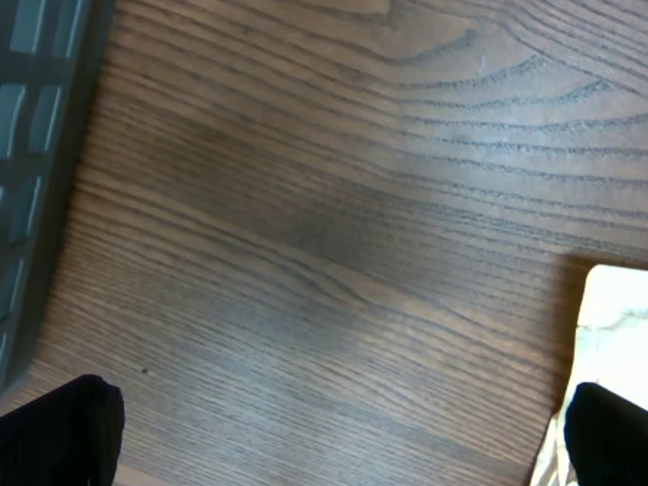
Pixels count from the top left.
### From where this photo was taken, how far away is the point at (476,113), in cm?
21.2 cm

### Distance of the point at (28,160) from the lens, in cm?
17.7 cm

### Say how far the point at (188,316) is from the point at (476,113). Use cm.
17.6 cm

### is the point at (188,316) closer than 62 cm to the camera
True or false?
true

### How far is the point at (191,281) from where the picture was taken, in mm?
244 mm

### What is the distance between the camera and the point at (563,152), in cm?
21.2 cm

